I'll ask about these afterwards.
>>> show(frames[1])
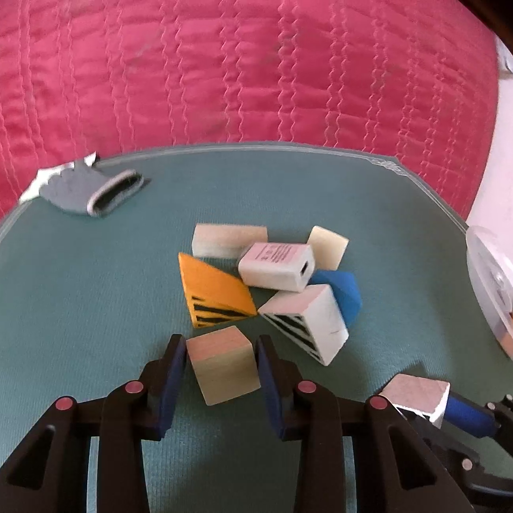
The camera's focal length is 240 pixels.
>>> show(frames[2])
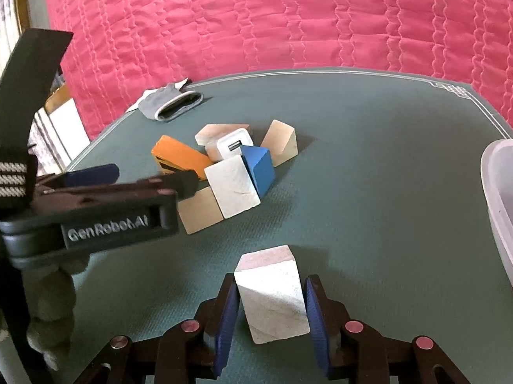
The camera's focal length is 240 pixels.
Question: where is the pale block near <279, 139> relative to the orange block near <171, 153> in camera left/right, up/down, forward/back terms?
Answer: right 99 mm; up 10 mm; forward 3 mm

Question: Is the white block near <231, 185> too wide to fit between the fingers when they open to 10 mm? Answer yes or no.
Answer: yes

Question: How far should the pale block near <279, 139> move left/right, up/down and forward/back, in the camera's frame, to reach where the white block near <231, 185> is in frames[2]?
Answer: left 37 mm; down 45 mm; back 28 mm

